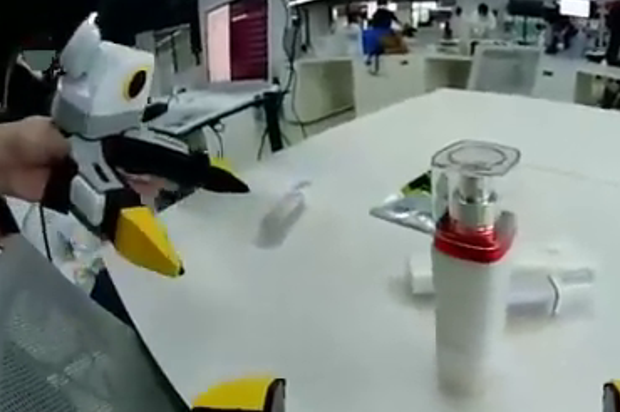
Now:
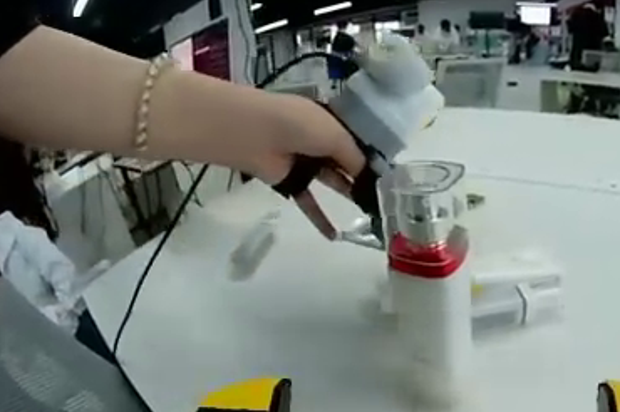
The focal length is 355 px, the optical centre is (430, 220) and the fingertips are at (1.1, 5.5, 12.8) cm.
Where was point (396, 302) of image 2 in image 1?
[436, 283]
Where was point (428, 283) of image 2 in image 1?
[471, 267]
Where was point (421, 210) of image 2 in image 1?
[473, 192]
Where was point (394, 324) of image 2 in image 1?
[426, 305]
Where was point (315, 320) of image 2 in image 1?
[343, 294]
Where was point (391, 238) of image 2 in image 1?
[439, 218]
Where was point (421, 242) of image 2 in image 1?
[470, 224]
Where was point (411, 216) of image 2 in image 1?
[462, 197]
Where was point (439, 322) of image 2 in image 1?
[477, 307]
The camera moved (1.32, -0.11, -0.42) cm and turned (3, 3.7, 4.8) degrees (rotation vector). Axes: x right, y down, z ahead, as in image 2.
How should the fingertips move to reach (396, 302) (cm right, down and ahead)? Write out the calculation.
In image 1: (436, 283)
Lens distortion: small
Corrected for the turn = (436, 283) rotated by (-3, -3.7, -4.8) degrees = (419, 303)
Parallax in x = 419 - 396 = 23 px
Pixels from centre = 419 - 430 = -11 px
Depth = (focal length * move right - pixels from centre * move ahead) / parallax = (355 * 1.32 - (-11) * (-0.42)) / 23 = (468.6 - 4.62) / 23 = 463.98 / 23 = 20.2 cm
Right of the camera = (x - centre x) * depth / focal length = (396 - 430) * 20.2 / 355 = -1.9 cm
Down from the camera = (y - centre y) * depth / focal length = (302 - 220) * 20.2 / 355 = 4.7 cm
From the fingertips = (right, down, depth) - fingertips = (-1.9, 4.7, 20.2) - (1.1, 5.5, 12.8) = (-3.0, -0.8, 7.4) cm
Between the fingers? no
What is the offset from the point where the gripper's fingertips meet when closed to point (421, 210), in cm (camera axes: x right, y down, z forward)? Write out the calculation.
In image 1: (473, 192)
Lens distortion: small
Corrected for the turn = (473, 192) rotated by (-3, -3.7, -4.8) degrees = (448, 208)
Parallax in x = 448 - 421 = 27 px
Pixels from centre = 448 - 430 = 18 px
Depth = (focal length * move right - pixels from centre * move ahead) / parallax = (355 * 1.32 - 18 * (-0.42)) / 27 = (468.6 - (-7.56)) / 27 = 476.16 / 27 = 17.6 cm
Right of the camera = (x - centre x) * depth / focal length = (421 - 430) * 17.6 / 355 = -0.4 cm
Down from the camera = (y - centre y) * depth / focal length = (210 - 220) * 17.6 / 355 = -0.5 cm
From the fingertips = (right, down, depth) - fingertips = (-0.4, -0.5, 17.6) - (1.1, 5.5, 12.8) = (-1.5, -6.0, 4.8) cm
Between the fingers? no
